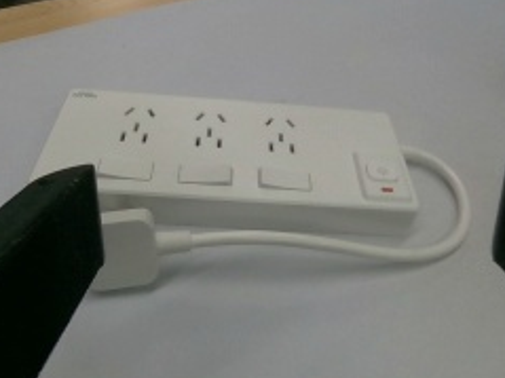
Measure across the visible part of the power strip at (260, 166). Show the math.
Physical size ≈ 21.0 cm
Endpoints: (43, 150), (409, 178)
Size in pixels = √((409 - 43)² + (178 - 150)²) = 367 px
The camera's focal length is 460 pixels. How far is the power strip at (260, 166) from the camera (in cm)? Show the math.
Distance = focal length × physical size / size in pixels = 460 × 21.0 / 367 = 26.3 cm
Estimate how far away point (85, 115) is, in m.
0.280
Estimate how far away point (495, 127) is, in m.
0.353
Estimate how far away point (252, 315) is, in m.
0.223
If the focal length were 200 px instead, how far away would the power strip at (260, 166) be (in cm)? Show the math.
Distance = focal length × physical size / size in pixels = 200 × 21.0 / 367 = 11.4 cm
